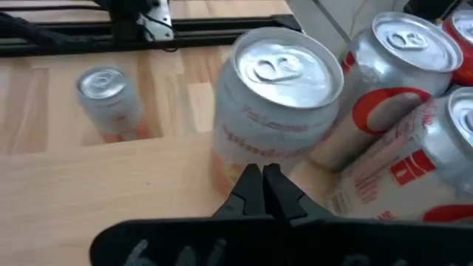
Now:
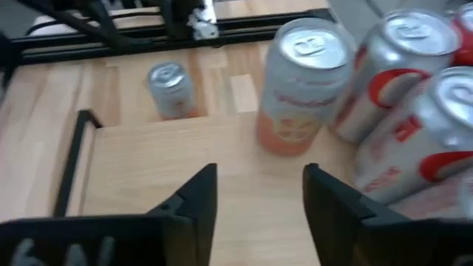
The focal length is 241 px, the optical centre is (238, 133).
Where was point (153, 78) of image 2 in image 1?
[84, 86]
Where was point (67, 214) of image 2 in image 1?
out of view
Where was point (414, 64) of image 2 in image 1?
[413, 82]
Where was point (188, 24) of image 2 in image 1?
[138, 22]
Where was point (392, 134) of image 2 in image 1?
[387, 171]
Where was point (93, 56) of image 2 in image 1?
[13, 54]
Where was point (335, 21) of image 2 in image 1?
[300, 28]
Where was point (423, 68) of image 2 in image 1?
[423, 87]
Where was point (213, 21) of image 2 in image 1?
[168, 20]
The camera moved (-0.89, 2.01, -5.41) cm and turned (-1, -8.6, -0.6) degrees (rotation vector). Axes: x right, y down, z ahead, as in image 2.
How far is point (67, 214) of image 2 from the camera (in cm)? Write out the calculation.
In image 1: out of view, so can't triangulate
Depth ≈ 19.2 cm
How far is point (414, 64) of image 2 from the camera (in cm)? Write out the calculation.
In image 1: (413, 82)
Lens distortion: small
With the camera's turn undone = (413, 82) rotated by (1, 8.6, 0.6) degrees = (477, 73)
Shift in x = 477 - 414 = 63 px
Pixels from centre = 477 - 238 = 239 px
Depth = (focal length * move right - pixels from centre * move ahead) / shift = (241 * (-0.89) - 239 * (-5.41)) / 63 = (-214.49 - (-1292.99)) / 63 = 1078.5 / 63 = 17.1 cm
